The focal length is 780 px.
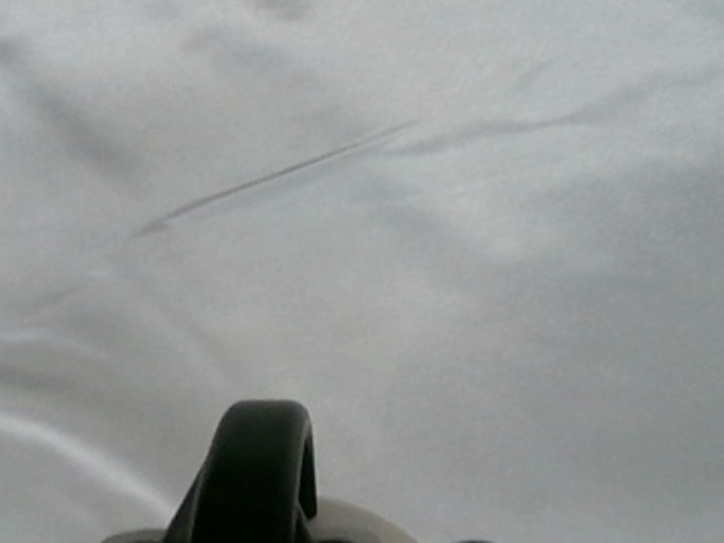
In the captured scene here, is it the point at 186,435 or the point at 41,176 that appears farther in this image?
the point at 186,435

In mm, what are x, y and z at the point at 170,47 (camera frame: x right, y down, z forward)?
(-69, -80, 270)

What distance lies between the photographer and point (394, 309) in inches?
11.91

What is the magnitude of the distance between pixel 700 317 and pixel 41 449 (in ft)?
0.874

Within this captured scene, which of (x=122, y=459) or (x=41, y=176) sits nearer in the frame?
(x=41, y=176)

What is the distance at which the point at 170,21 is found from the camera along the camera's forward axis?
0.876ft

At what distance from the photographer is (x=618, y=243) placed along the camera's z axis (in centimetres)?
29.5

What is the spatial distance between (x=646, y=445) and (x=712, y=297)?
6.4 centimetres

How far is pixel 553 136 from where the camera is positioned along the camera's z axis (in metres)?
0.282

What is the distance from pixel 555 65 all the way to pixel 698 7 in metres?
0.051

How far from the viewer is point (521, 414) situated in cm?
31.7

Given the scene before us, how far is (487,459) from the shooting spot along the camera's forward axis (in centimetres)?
32.3

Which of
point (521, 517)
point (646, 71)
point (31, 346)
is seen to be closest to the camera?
point (646, 71)

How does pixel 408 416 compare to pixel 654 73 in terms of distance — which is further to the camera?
pixel 408 416

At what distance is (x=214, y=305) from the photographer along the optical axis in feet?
0.989

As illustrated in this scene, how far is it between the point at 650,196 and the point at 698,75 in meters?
0.045

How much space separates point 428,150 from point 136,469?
177mm

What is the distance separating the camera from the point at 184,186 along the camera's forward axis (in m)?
0.286

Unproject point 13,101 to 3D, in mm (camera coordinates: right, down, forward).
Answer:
(-129, -63, 275)

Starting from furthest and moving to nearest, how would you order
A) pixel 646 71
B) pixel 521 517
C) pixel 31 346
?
pixel 521 517
pixel 31 346
pixel 646 71

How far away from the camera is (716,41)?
0.891 ft

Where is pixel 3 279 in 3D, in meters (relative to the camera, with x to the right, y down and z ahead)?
(-0.141, 0.003, 0.297)
